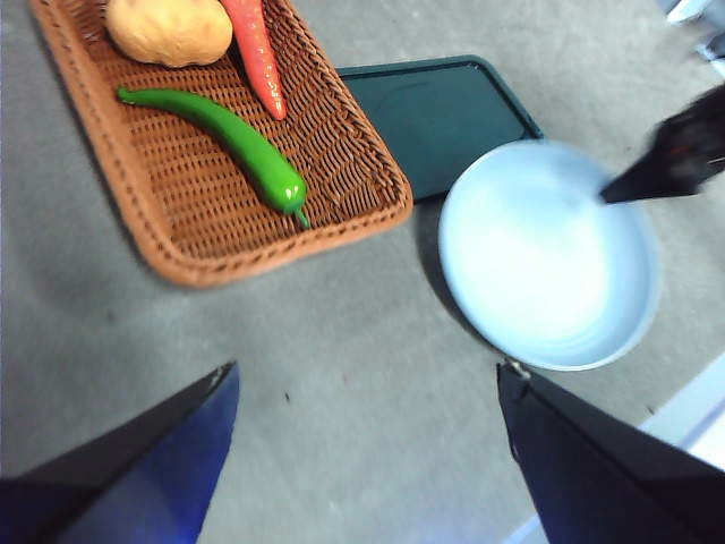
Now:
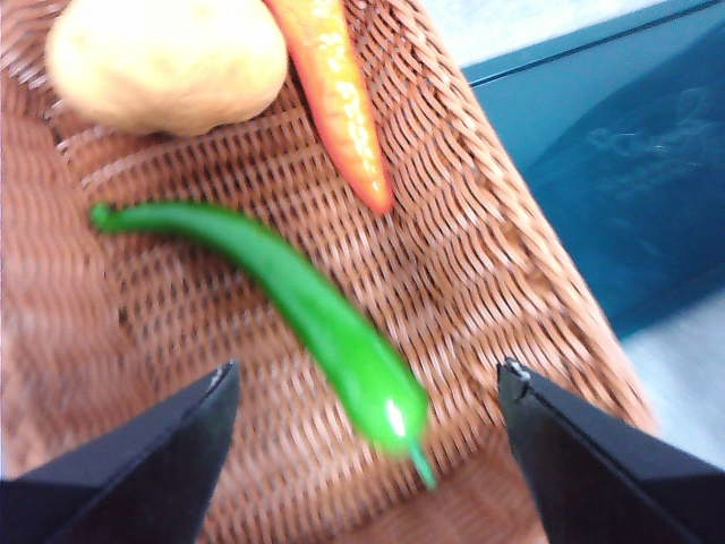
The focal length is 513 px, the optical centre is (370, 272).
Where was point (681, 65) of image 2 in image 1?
[441, 89]
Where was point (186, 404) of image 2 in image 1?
on the gripper
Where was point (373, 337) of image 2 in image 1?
[278, 154]
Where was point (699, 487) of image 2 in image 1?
on the gripper
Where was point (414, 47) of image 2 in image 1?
[298, 35]
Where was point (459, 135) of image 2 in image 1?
[321, 73]
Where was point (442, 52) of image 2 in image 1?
[312, 39]
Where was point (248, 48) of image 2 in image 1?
[215, 20]
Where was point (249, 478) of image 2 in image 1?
[207, 225]
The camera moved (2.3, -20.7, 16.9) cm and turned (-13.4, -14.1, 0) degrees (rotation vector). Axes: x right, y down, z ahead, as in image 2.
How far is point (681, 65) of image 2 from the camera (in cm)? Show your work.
Match in image 1: (441, 89)
Lens distortion: small
With the camera's turn undone = (441, 89) rotated by (13.4, 14.1, 0) degrees = (597, -83)
Disparity in y = -83 - 65 = -148 px
Pixels from centre = -83 - 272 = -355 px
Depth = (focal length * move down - pixels from centre * move ahead) / disparity = (513 * (-20.7) - (-355) * 16.9) / (-148) = (-10619.1 - (-5999.5)) / (-148) = -4619.6 / (-148) = 31.2 cm
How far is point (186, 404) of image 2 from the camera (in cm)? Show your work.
Match in image 1: it moves with the camera, so can't triangulate
Estimated depth ≈ 9.3 cm
